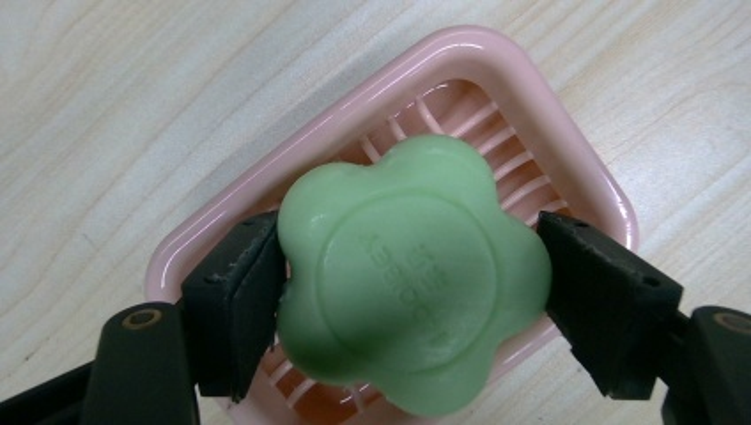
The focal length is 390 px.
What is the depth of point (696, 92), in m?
0.13
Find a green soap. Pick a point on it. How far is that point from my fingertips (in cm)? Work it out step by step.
Where the fingertips would meet: pixel (408, 238), depth ~ 11.4 cm
Green soap: pixel (418, 285), depth ~ 7.0 cm
Ahead = object depth - fingertip depth = 7.0 - 11.4 = -4.4 cm
Right of the fingertips ~ -0.2 cm
Down from the fingertips ~ 0.6 cm
Straight-line distance = sqrt(ahead**2 + right**2 + down**2) = sqrt((-4.4)**2 + (-0.2)**2 + 0.6**2) = 4.4 cm
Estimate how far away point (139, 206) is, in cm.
13.2
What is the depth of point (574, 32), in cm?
12.9
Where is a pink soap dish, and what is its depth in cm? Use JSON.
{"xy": [463, 89], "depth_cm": 11.9}
